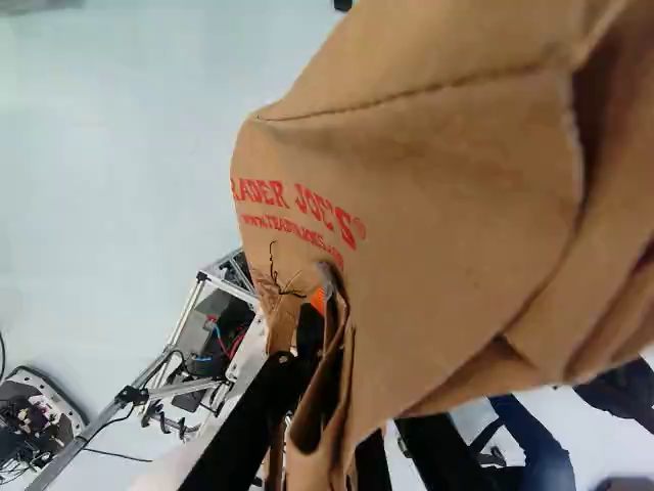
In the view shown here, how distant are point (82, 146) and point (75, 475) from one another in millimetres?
2163

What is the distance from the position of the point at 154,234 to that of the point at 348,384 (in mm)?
1382

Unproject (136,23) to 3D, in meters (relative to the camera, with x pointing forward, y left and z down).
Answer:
(0.937, 0.816, -0.946)

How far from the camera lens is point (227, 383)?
26.85 inches

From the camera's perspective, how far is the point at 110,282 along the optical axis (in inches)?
48.27

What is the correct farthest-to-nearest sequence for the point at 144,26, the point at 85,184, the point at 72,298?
the point at 72,298 → the point at 85,184 → the point at 144,26

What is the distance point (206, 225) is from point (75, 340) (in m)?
1.051

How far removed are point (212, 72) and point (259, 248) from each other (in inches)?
45.13

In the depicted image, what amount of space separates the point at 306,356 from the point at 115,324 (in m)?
1.677

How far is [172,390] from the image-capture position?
0.596 metres

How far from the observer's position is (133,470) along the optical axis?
1.530 m

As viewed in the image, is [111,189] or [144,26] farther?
[111,189]

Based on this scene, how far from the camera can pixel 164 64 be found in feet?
3.214

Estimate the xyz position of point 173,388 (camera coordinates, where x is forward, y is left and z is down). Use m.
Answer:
(0.599, 0.407, 0.329)

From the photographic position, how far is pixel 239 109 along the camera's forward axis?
1.025 metres

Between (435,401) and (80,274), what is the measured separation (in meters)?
1.758

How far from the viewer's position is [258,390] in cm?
10.8

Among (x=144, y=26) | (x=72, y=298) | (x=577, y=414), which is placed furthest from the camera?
(x=577, y=414)

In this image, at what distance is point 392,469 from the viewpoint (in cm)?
152.0

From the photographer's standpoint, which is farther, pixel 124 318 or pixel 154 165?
pixel 124 318

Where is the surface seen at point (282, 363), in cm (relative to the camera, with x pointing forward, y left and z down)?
(12.3, 2.8, 5.4)

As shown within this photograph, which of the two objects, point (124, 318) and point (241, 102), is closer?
point (241, 102)

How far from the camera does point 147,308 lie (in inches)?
49.71
